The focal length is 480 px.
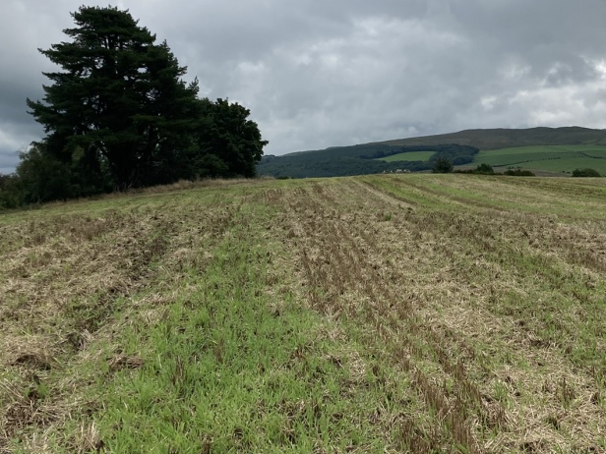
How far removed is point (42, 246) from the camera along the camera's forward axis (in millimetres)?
17086

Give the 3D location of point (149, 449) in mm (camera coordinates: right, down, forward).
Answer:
(-1592, 2240, 5547)

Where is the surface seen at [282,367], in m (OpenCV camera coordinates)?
(-0.28, 1.93, 7.40)

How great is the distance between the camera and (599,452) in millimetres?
5367

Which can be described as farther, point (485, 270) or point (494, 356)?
point (485, 270)

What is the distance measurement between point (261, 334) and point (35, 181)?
155ft

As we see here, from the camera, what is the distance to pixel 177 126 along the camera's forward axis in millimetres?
43709

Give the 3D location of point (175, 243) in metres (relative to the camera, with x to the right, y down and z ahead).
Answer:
(-4.51, 0.42, 17.62)

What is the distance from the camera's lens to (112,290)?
39.3 feet

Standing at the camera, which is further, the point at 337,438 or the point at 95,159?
the point at 95,159

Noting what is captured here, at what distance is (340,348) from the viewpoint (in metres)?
8.00

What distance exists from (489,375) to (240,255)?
9.16 metres

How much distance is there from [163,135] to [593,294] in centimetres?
4080

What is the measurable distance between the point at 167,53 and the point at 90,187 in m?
15.2

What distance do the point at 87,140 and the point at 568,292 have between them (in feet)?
127

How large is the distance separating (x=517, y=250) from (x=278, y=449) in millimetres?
11346

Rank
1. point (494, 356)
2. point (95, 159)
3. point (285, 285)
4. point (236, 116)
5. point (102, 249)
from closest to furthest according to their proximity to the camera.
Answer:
point (494, 356) → point (285, 285) → point (102, 249) → point (95, 159) → point (236, 116)

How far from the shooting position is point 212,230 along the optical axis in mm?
19818

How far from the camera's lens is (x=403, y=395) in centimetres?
652

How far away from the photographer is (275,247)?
52.7 ft

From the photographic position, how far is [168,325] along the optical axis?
30.3ft

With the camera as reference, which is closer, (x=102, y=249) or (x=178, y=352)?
(x=178, y=352)

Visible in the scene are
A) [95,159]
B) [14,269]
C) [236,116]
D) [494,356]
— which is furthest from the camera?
[236,116]
